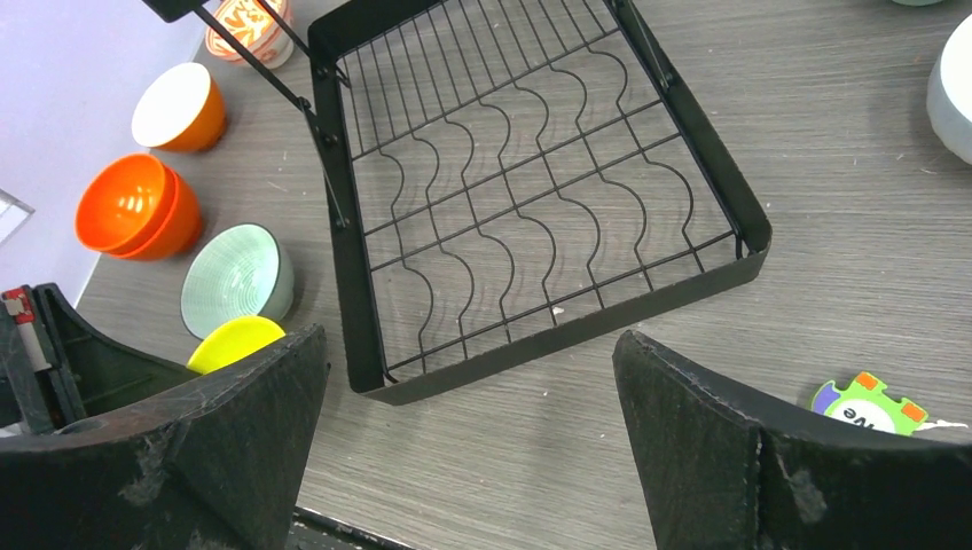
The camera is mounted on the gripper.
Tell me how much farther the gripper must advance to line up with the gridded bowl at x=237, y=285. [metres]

Roughly 0.216 metres

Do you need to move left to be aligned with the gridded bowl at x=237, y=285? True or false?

True

